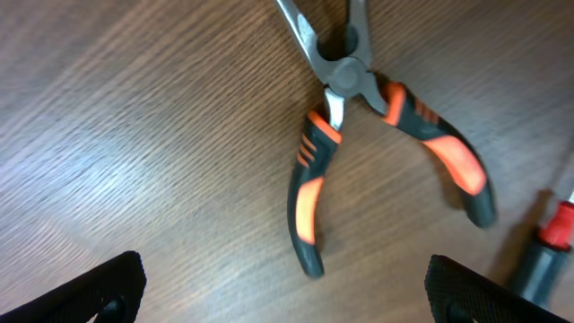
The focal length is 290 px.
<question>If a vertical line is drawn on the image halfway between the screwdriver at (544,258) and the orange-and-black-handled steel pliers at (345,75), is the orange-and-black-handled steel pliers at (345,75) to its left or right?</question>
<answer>left</answer>
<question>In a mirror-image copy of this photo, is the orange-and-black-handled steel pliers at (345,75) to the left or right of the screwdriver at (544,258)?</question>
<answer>right</answer>
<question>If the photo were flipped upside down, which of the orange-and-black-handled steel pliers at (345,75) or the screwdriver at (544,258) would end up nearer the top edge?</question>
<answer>the screwdriver</answer>
